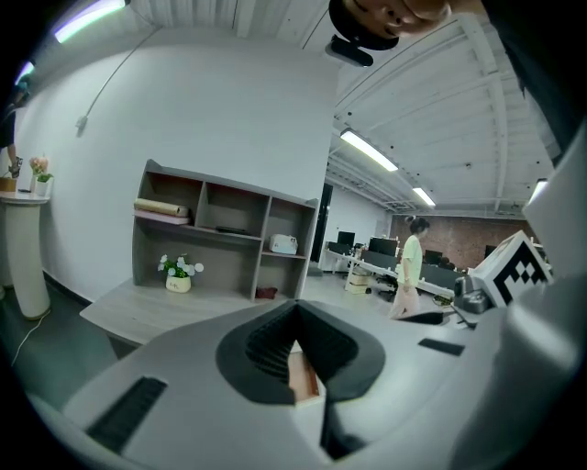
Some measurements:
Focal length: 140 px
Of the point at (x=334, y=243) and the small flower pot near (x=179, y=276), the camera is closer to the small flower pot near (x=179, y=276).
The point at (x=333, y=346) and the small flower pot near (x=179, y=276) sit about 28.8 in from each other.
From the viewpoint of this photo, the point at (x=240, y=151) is 25.3 in away.
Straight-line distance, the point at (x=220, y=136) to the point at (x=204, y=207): 15.6 in.
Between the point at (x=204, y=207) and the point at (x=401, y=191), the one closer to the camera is the point at (x=204, y=207).
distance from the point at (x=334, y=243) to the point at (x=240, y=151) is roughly 134.4 in
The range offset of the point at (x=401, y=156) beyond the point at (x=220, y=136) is 59.8 in.
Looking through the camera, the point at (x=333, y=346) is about 2.6 in away.
